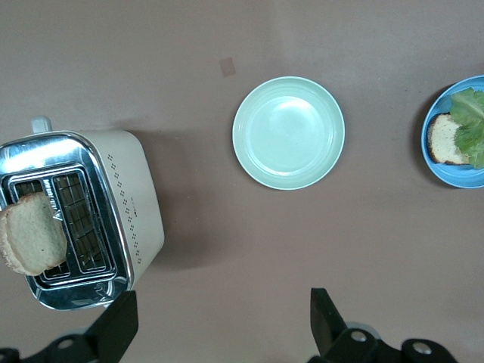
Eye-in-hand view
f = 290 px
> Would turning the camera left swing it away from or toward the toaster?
toward
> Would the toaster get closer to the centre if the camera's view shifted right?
no
